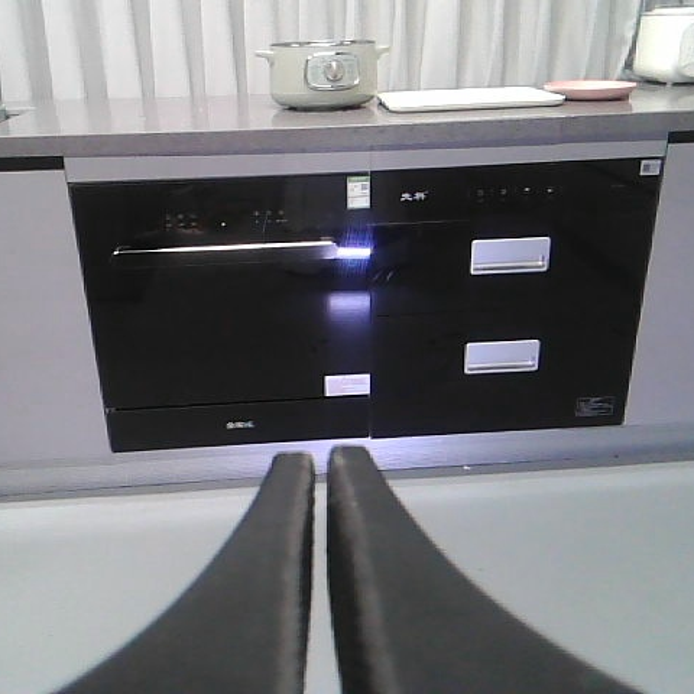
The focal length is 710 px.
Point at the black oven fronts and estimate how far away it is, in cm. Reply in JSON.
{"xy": [216, 333], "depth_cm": 149.7}
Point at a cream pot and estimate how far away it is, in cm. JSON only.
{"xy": [321, 73], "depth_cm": 148.9}
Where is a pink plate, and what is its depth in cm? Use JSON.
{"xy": [590, 90], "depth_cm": 153.3}
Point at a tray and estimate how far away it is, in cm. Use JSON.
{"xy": [472, 99], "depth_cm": 156.8}
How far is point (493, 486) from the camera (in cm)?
163.0
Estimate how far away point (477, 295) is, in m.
1.510
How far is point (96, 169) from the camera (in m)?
1.350
